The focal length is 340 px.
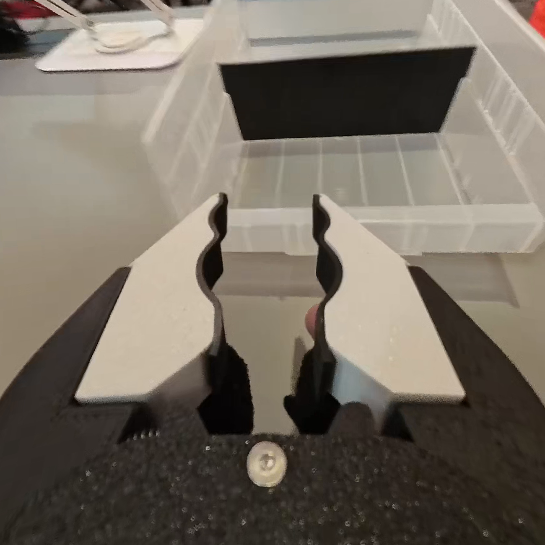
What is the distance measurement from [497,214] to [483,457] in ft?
0.519

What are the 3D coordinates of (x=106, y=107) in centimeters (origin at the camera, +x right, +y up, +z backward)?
(-20.0, 20.1, -38.2)

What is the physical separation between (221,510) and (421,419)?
1.41 inches

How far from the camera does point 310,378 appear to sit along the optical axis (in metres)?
0.194

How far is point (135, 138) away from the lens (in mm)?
340

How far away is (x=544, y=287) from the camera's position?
20.7cm

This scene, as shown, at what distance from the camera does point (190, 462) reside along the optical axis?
5.4 cm

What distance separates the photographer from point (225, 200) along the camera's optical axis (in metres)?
0.125

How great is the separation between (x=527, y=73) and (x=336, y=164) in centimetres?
13.9

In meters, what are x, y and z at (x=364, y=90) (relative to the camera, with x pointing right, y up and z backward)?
(0.075, 0.151, -0.260)

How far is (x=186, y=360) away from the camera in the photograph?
7.1 cm

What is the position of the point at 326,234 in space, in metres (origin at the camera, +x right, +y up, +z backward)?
(0.017, 0.013, -0.105)

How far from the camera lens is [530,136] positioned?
0.181m

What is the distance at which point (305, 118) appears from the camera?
0.286 metres

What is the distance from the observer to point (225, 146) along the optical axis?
0.866 ft
